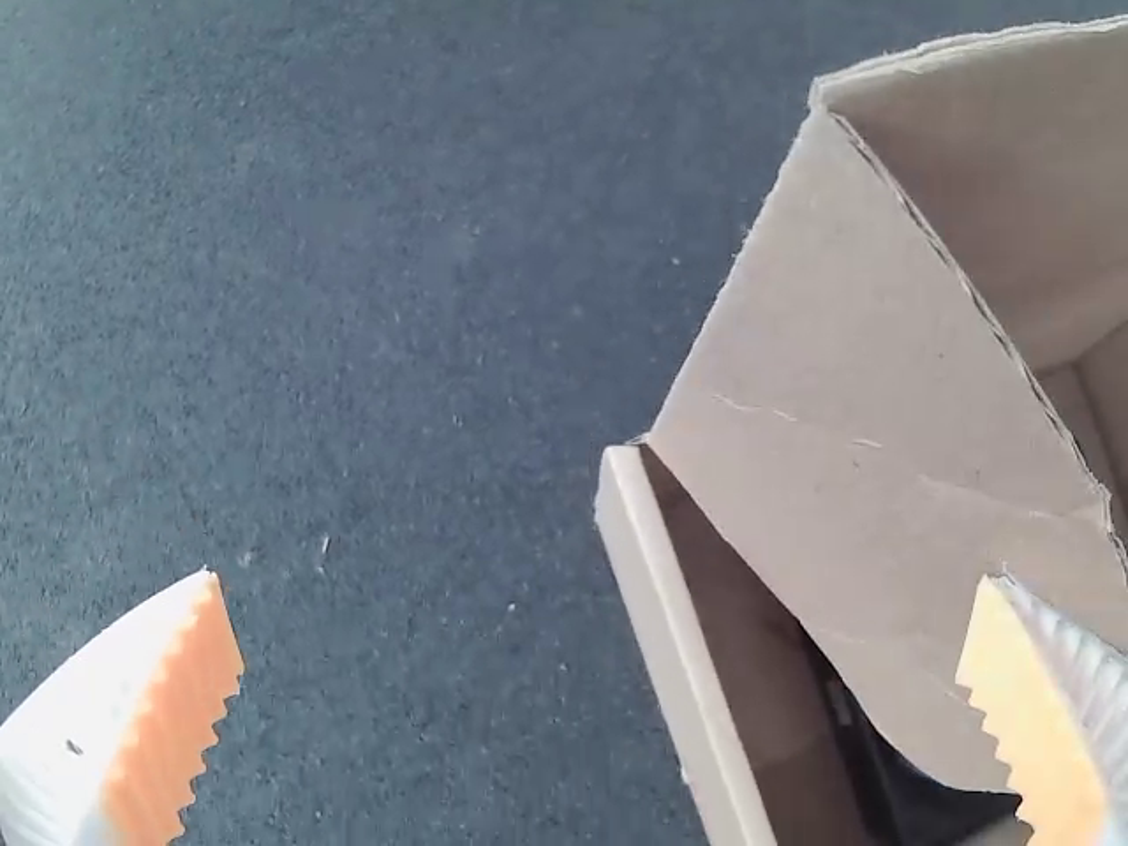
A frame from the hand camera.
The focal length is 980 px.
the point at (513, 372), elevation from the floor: 0.000 meters
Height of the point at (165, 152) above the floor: 0.000 meters
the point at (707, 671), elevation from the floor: 0.089 meters
